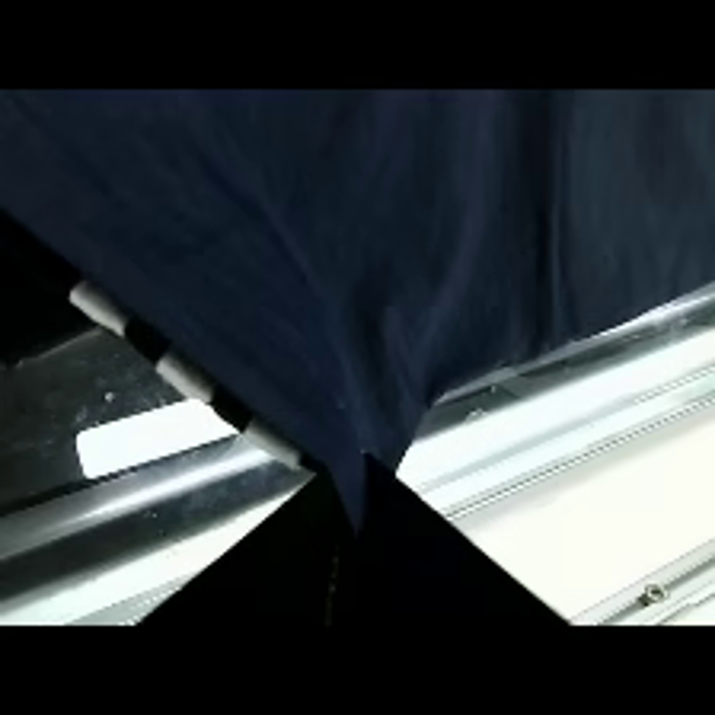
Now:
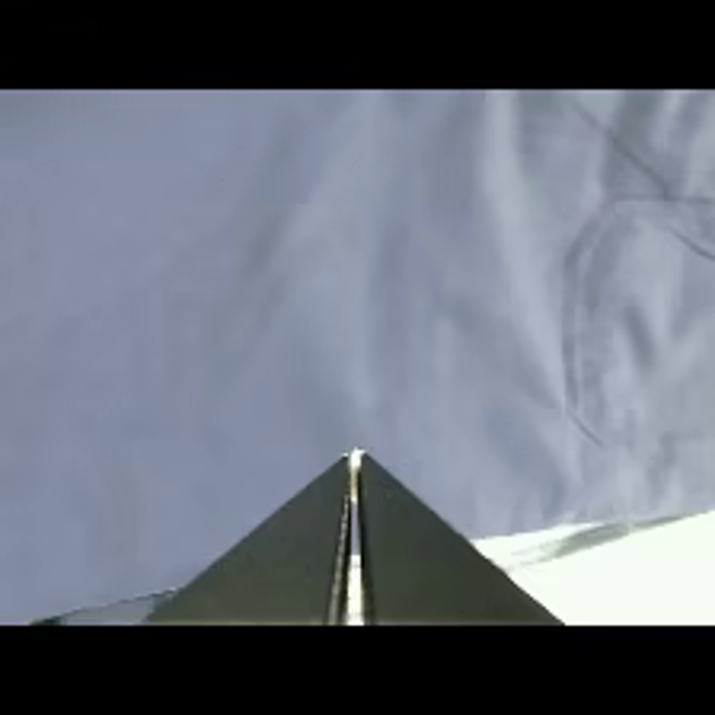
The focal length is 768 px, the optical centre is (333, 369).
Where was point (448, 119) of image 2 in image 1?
out of view
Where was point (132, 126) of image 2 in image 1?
out of view
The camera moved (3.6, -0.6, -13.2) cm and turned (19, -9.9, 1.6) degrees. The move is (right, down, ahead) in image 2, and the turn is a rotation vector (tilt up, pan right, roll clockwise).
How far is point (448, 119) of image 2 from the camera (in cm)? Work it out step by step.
Match in image 1: out of view, so can't triangulate
Estimated depth ≈ 32.7 cm
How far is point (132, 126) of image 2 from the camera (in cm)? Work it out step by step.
Match in image 1: out of view, so can't triangulate
Estimated depth ≈ 28.7 cm
